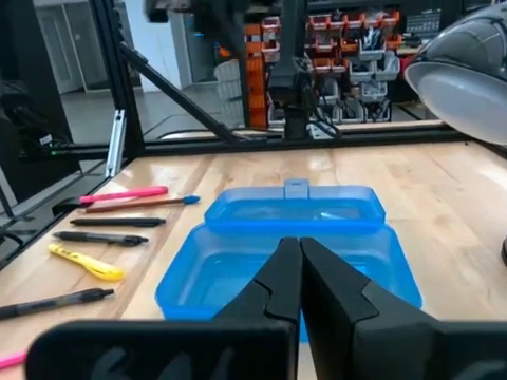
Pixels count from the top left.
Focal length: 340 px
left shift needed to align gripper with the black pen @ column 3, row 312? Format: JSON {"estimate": true}
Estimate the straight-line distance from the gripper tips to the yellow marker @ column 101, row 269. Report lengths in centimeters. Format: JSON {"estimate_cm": 34}
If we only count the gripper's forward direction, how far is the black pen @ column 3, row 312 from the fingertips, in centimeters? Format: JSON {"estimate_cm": 18}
